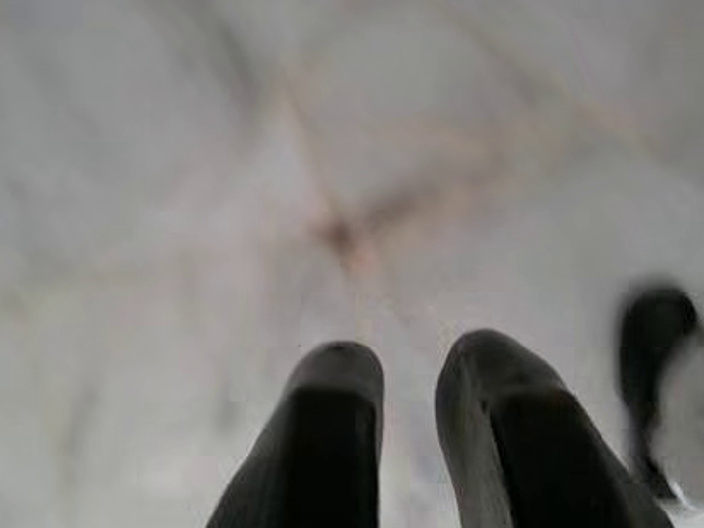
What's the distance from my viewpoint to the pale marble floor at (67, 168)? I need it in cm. Close to 83.0 centimeters.
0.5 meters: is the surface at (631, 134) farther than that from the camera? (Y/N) Y
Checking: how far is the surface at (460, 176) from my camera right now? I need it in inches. Close to 25.5 inches.
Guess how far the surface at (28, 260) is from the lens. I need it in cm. Somewhere near 83.6 centimeters.
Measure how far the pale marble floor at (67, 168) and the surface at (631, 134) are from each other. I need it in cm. About 61.7 centimeters.
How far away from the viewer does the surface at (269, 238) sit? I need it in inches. About 27.7 inches from the camera.
